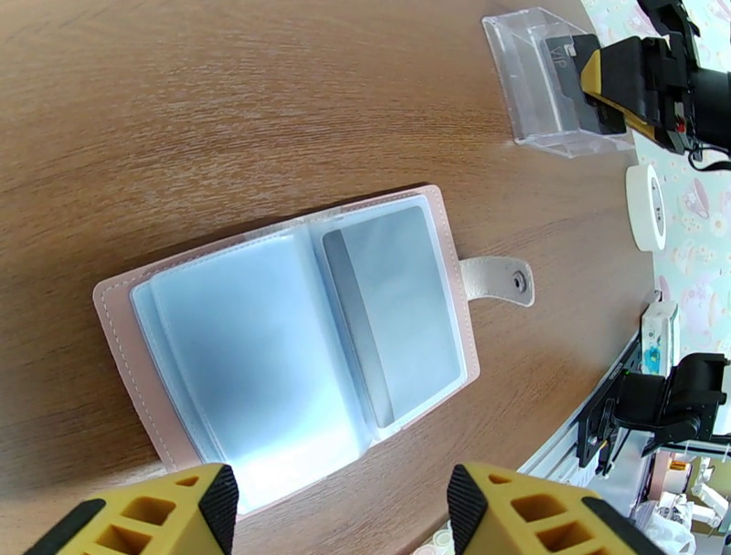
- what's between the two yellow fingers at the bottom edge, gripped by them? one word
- nothing
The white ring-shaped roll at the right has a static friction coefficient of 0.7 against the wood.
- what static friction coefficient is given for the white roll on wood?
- The white roll's static friction coefficient against the wood is 0.7.
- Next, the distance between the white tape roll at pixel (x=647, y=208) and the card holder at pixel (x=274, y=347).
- It's about 0.460 meters.
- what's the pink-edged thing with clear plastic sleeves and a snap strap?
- an open card holder
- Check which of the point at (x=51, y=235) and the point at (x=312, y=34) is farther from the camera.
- The point at (x=312, y=34).
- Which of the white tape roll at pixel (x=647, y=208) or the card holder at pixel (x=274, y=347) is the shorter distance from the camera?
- Looks like the card holder.
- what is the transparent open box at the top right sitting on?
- the wooden table
